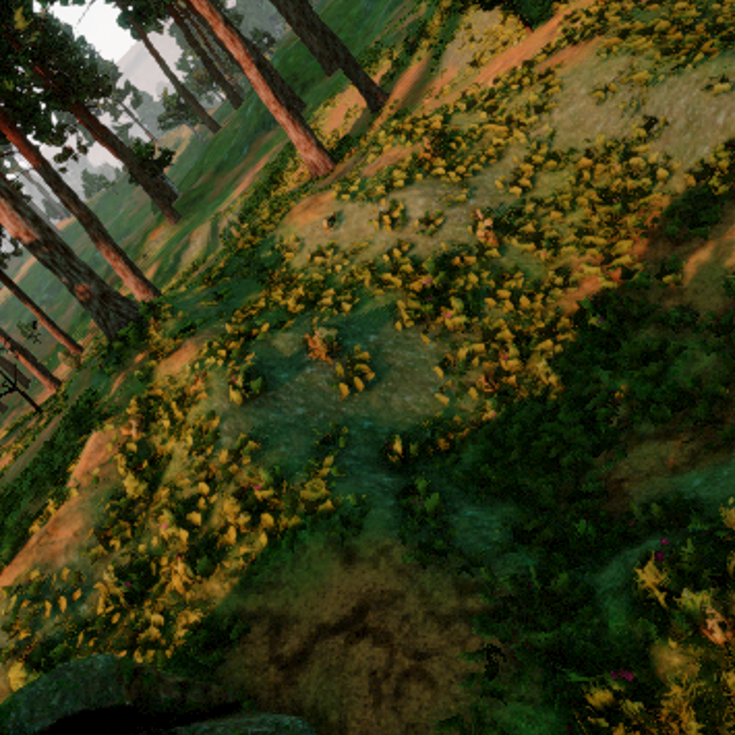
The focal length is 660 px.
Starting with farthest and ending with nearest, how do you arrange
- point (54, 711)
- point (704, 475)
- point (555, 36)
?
point (555, 36) → point (704, 475) → point (54, 711)

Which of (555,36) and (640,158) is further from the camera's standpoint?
(555,36)

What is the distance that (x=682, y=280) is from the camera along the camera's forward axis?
431 inches

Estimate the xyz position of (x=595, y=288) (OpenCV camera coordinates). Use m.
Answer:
(3.81, -1.45, 12.06)

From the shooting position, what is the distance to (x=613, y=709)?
6645 millimetres

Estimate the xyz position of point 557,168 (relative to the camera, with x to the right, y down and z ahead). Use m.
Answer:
(3.88, -4.20, 14.03)

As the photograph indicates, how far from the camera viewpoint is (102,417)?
13300mm

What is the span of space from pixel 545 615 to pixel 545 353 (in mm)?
5199

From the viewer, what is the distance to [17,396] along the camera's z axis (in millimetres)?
61602

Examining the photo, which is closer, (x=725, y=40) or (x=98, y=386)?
(x=725, y=40)

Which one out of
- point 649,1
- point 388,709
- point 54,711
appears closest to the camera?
point 54,711

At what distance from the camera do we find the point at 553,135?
567 inches

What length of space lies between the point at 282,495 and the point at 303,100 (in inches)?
1535

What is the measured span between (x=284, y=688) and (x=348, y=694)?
33.8 inches

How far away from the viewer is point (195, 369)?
42.0ft

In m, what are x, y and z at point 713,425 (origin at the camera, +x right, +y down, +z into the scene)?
(4.11, 0.58, 9.11)

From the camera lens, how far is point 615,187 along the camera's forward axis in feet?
42.5

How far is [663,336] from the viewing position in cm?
1055

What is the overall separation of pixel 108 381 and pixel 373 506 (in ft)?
26.3

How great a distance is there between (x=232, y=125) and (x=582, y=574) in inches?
2034

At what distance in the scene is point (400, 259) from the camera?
554 inches

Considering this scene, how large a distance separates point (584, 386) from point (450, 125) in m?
8.29

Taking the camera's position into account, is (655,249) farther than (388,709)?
Yes
